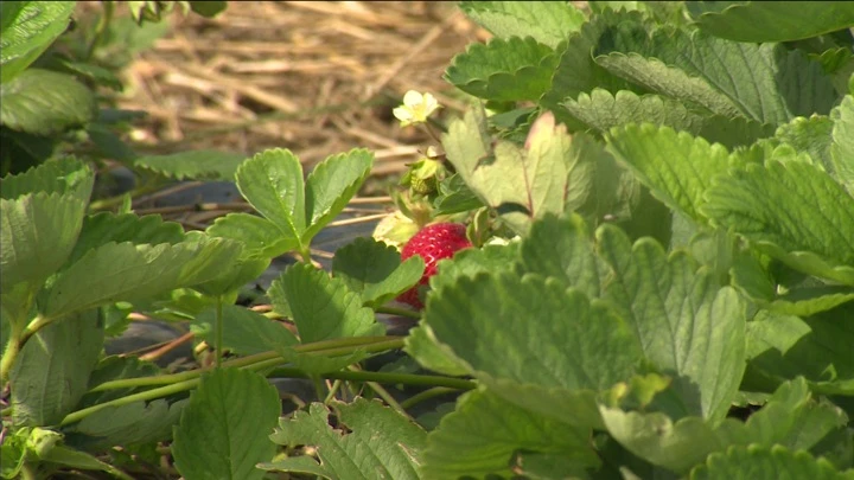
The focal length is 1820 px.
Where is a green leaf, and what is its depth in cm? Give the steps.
Pixel: (707, 440)
Edge pixels: (617, 440), (842, 416)
Size in pixels = √((842 - 617)² + (440 - 416)²) = 226 px
Real size ≈ 6.4 cm
Distance = focal length · real size / size in pixels = 1820 · 6.4 / 226 = 51.5 cm
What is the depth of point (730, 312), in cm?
53.6
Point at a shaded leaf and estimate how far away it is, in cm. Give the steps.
Pixel: (56, 369)
Edge pixels: (19, 424), (94, 311)
Size in pixels = √((94 - 19)² + (424 - 311)²) = 136 px
Real size ≈ 4.9 cm
Distance = focal length · real size / size in pixels = 1820 · 4.9 / 136 = 65.6 cm
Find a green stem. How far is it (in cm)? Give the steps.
Pixel: (262, 360)
Edge pixels: (91, 389), (400, 339)
Size in pixels = √((400 - 91)² + (389 - 339)²) = 313 px
Real size ≈ 11.4 cm
Distance = focal length · real size / size in pixels = 1820 · 11.4 / 313 = 66.3 cm
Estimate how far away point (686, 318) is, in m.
0.540
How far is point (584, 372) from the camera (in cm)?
53.2
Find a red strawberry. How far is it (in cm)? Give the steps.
Pixel: (432, 253)
Edge pixels: (401, 301), (452, 223)
Size in pixels = √((452 - 401)² + (301 - 223)²) = 93 px
Real size ≈ 3.8 cm
Distance = focal length · real size / size in pixels = 1820 · 3.8 / 93 = 74.4 cm
